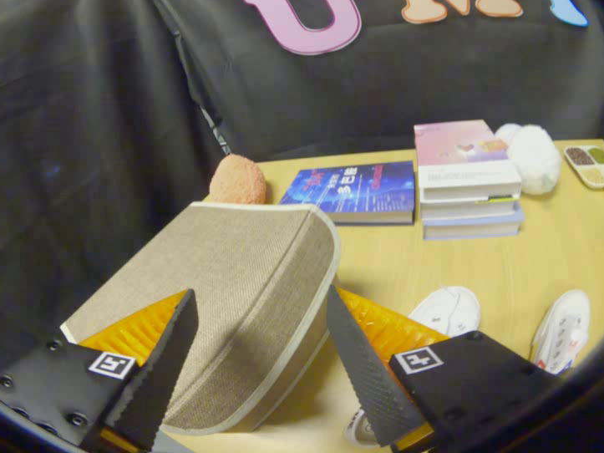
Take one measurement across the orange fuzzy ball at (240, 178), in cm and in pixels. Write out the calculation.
Physical span: about 11.9 cm
Endpoints: (212, 178), (264, 178)
Span in pixels = 264 - 212 = 52 px
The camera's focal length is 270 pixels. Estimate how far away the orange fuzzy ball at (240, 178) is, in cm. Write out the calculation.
Distance = focal length * physical span / span in pixels = 270 * 11.9 / 52 = 61.8 cm
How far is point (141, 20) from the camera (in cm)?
68.0
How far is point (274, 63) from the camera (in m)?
0.72
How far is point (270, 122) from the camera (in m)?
0.86
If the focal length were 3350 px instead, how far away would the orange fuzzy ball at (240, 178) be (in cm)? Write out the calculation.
Distance = focal length * physical span / span in pixels = 3350 * 11.9 / 52 = 766.6 cm
